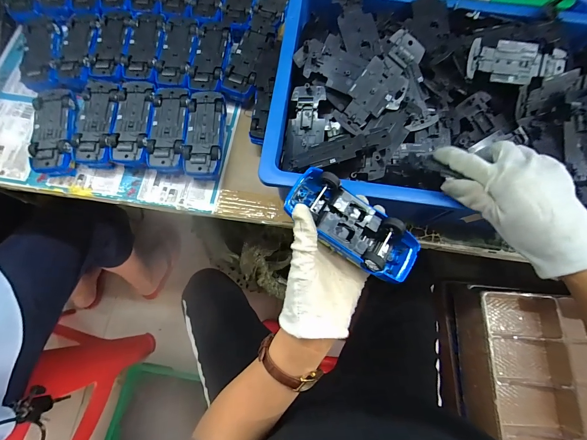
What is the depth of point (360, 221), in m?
0.259
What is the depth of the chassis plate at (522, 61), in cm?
36.5
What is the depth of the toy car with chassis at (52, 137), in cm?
42.6
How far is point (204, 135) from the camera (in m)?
0.405
